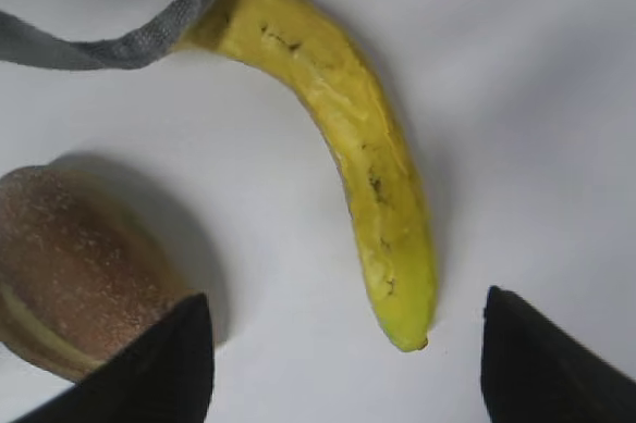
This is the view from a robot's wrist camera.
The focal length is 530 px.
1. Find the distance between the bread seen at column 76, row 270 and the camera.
It's 209 mm away.
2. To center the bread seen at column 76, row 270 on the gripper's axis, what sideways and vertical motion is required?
Shift 103 mm left and 32 mm down.
